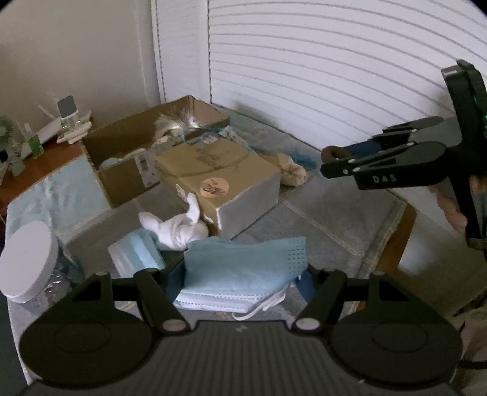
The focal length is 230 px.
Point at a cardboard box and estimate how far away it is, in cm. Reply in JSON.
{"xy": [236, 186], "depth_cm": 23.2}
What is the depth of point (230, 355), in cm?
4.8
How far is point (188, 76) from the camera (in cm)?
68.8
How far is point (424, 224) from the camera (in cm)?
29.2
